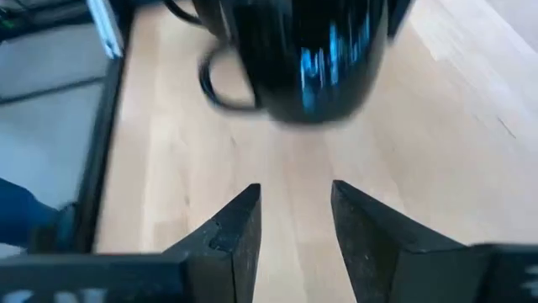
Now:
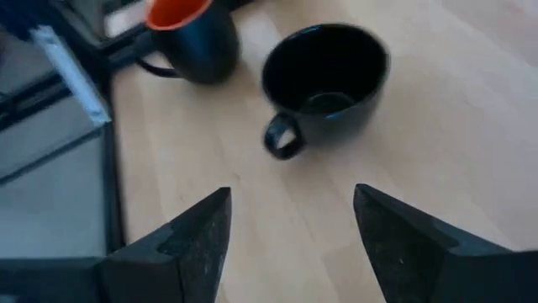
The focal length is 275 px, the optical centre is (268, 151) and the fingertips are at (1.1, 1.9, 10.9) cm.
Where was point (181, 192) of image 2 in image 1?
[173, 143]
